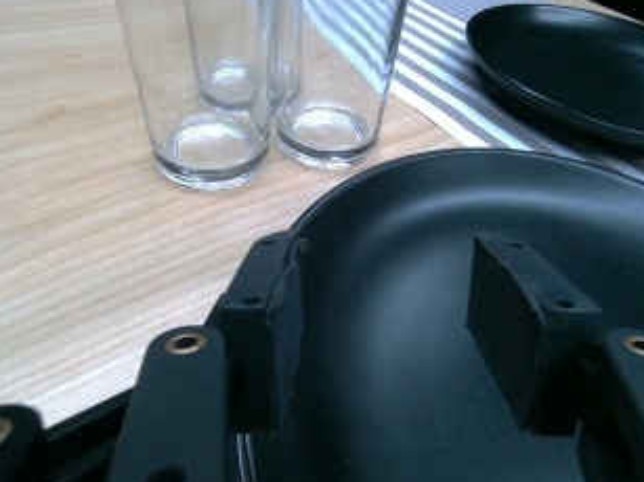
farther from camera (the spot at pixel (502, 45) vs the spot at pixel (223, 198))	the spot at pixel (502, 45)
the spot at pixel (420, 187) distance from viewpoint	0.192 meters
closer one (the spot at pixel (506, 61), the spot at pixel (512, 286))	the spot at pixel (512, 286)
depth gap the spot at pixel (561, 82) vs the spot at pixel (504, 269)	0.245 meters
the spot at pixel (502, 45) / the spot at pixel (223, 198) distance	0.267 meters
